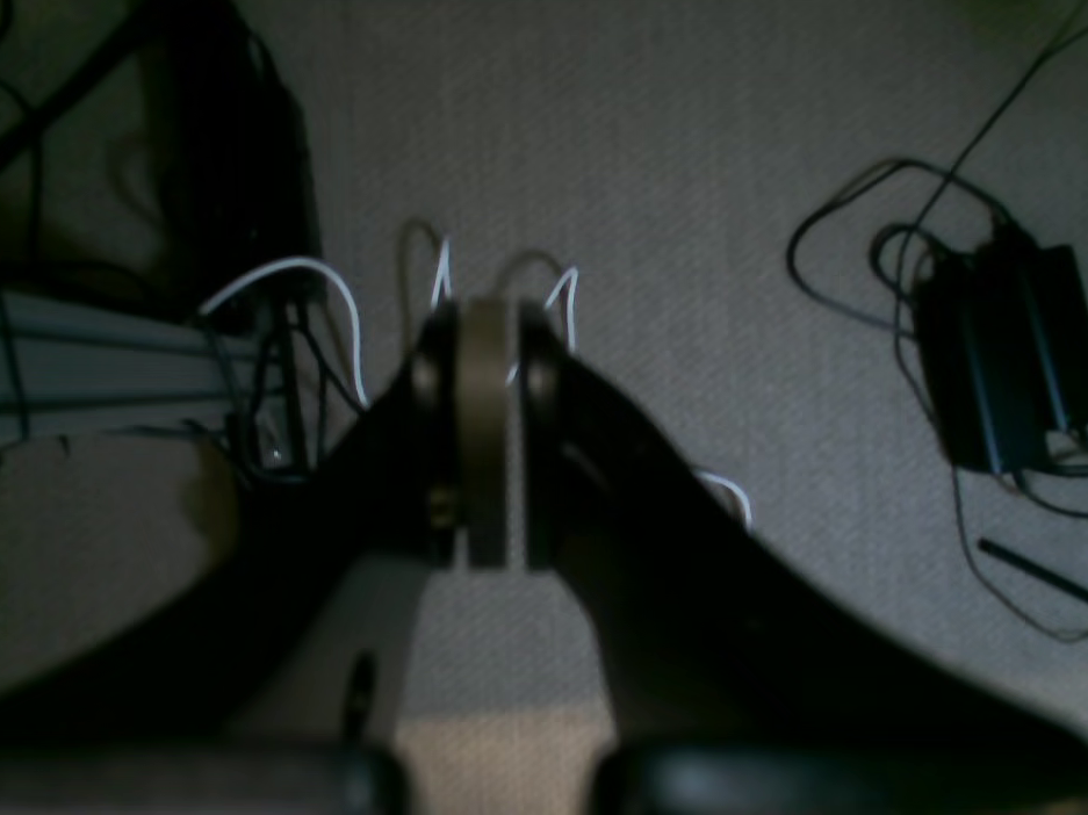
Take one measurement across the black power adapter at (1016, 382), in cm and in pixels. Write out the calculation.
Actual span ≈ 25.7 cm
Endpoints: (982, 246), (1037, 467)
Span in pixels = sqrt((1037 - 982)^2 + (467 - 246)^2) = 228 px
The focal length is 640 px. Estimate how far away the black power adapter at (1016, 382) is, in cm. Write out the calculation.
Depth = focal length * actual span / span in pixels = 640 * 25.7 / 228 = 72.1 cm
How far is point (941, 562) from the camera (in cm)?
74.1
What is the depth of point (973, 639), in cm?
74.8
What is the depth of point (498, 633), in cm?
68.5
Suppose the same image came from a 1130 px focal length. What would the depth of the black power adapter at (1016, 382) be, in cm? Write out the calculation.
Depth = focal length * actual span / span in pixels = 1130 * 25.7 / 228 = 127.4 cm
